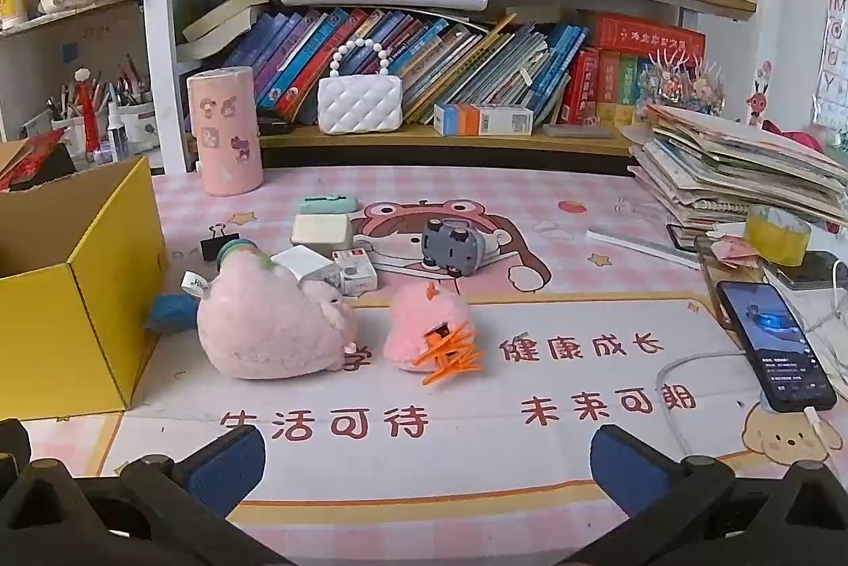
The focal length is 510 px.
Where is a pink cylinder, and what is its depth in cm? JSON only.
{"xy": [219, 95], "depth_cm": 56.3}
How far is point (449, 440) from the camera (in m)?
0.314
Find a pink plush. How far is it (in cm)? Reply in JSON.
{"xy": [265, 325], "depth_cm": 31.5}
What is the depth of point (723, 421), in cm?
32.3
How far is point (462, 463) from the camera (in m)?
0.298
